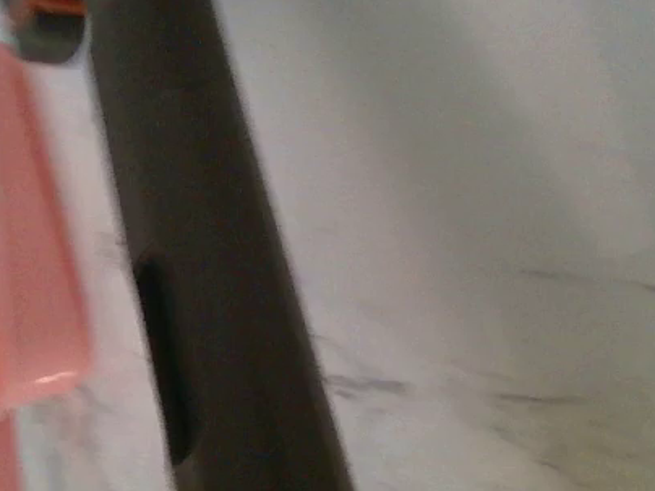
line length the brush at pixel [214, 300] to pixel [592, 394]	5 centimeters
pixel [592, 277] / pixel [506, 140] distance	2 centimeters
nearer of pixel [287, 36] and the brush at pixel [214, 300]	The brush at pixel [214, 300]
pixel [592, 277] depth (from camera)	8 centimeters
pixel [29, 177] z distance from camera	21 centimeters
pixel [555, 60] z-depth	8 centimeters
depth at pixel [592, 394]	9 centimeters
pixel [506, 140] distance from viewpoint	9 centimeters
